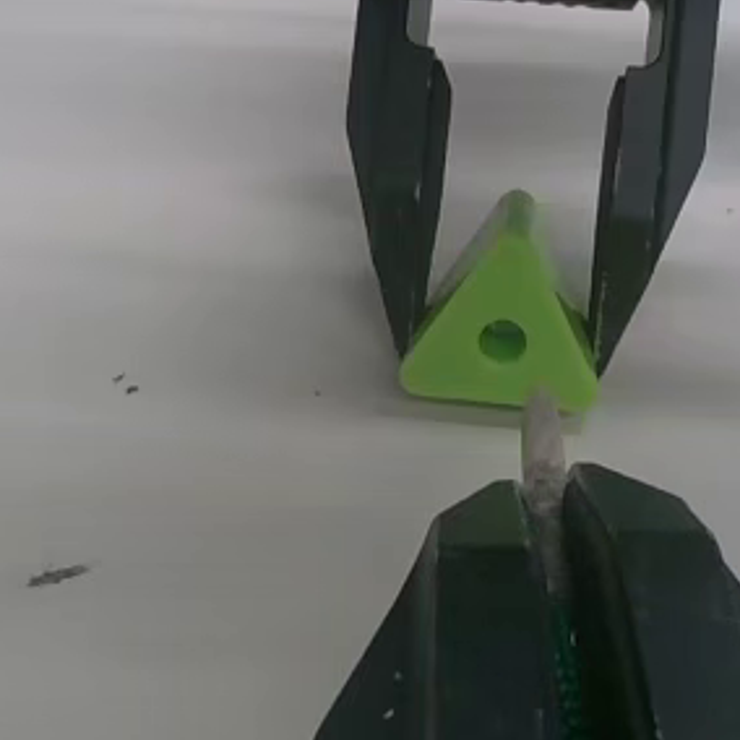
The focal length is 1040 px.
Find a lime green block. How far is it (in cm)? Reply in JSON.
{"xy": [498, 340], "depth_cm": 17.3}
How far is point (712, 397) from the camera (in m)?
0.182
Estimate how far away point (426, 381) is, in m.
0.173
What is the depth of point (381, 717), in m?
0.068
